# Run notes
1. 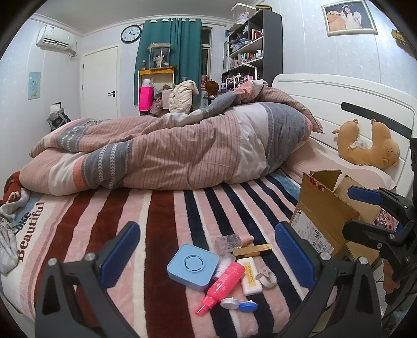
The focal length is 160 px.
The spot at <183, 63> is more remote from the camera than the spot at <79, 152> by 74in.
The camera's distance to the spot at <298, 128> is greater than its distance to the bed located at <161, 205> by 4in.
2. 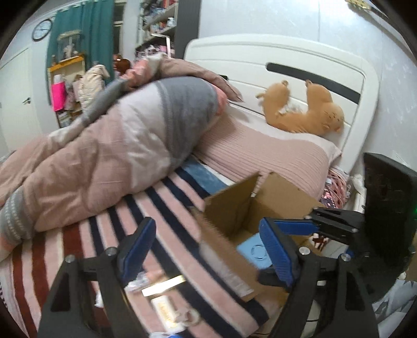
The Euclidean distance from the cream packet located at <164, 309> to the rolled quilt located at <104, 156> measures 15in.
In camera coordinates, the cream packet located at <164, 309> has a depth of 8in.
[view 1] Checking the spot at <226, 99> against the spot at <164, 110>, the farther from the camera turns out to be the spot at <164, 110>.
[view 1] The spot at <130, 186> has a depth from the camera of 19in.
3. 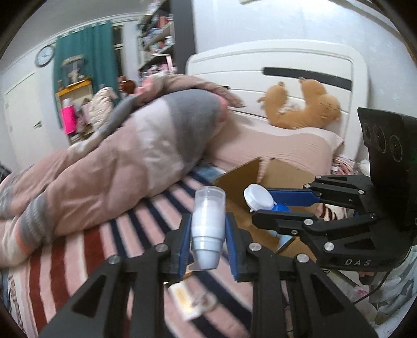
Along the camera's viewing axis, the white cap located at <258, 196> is 6in out.
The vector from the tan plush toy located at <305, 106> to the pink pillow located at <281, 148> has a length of 12in.
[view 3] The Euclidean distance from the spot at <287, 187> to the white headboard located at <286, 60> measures 30in.
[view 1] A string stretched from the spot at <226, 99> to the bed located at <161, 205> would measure 18in.
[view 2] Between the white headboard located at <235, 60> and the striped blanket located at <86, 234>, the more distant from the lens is the white headboard.
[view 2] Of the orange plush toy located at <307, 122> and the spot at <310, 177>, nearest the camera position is the spot at <310, 177>.
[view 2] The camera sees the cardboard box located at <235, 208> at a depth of 12in.
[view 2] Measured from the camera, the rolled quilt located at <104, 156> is 14in away.
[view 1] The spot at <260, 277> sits 9in from the camera.
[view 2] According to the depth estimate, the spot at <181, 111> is 18in from the camera.
